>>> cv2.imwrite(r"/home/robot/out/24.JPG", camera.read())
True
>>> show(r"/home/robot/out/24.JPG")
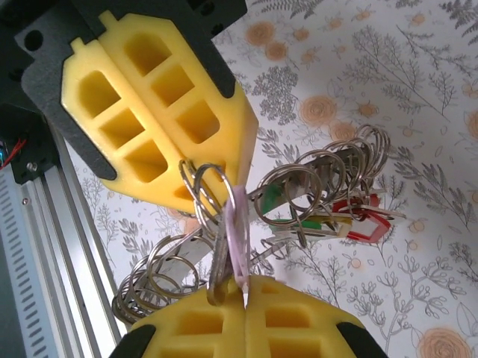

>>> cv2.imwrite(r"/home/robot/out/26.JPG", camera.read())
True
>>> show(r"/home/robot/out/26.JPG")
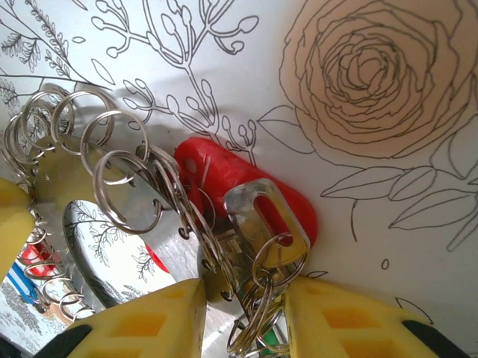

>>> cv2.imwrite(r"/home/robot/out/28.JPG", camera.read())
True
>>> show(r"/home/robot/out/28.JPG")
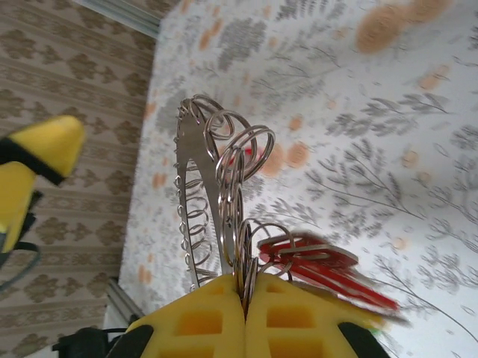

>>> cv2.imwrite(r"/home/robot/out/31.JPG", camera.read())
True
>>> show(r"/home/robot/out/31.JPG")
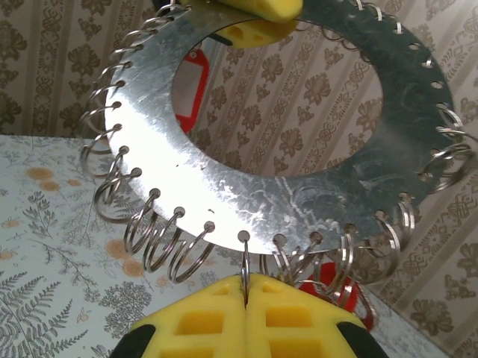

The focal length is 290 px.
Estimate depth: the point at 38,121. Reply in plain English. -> The camera's distance to the point at 38,121 comes out to 66 cm.
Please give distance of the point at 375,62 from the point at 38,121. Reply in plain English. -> The Euclidean distance from the point at 375,62 to the point at 38,121 measures 75 cm.
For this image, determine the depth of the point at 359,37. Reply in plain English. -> The point at 359,37 sits 13 cm from the camera.
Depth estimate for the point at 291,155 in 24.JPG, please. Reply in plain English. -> Measured from the camera, the point at 291,155 in 24.JPG is 33 cm away.
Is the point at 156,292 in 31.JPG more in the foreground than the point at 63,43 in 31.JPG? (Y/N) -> Y
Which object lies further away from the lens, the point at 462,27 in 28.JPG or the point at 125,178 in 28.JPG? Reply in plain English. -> Checking the point at 462,27 in 28.JPG against the point at 125,178 in 28.JPG, the farther from the camera turns out to be the point at 125,178 in 28.JPG.
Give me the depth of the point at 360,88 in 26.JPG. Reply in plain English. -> The point at 360,88 in 26.JPG appears at a camera distance of 6 cm.
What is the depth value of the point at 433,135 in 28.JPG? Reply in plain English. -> The distance between the lens and the point at 433,135 in 28.JPG is 22 cm.
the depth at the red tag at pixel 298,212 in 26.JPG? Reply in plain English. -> In camera coordinates, the red tag at pixel 298,212 in 26.JPG has a depth of 8 cm.
